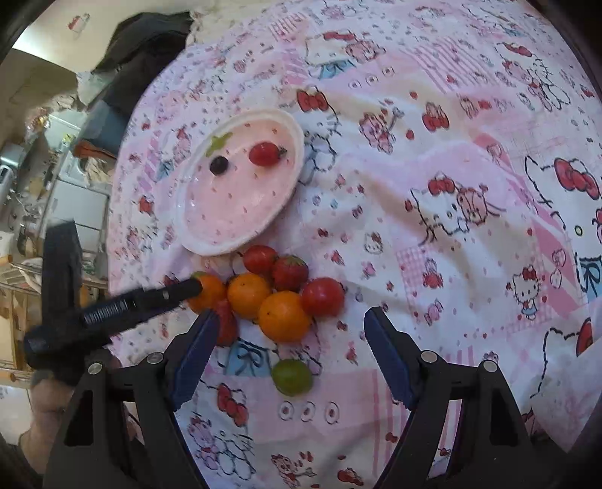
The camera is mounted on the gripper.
[INFO] pixel (197, 302)/pixel (269, 313) farther from lens: pixel (197, 302)
[INFO] distance from pixel (285, 55) to pixel (315, 327) (cm): 39.6
[INFO] pixel (148, 193) depth from viewpoint (cm): 35.3
[INFO] d(pixel (330, 220), pixel (269, 313)) (cm): 9.3
[INFO] depth reading for pixel (330, 220) (cm): 19.7
[INFO] range pixel (197, 302) to pixel (148, 193) (cm): 26.9
[INFO] pixel (285, 55) depth (cm): 28.1
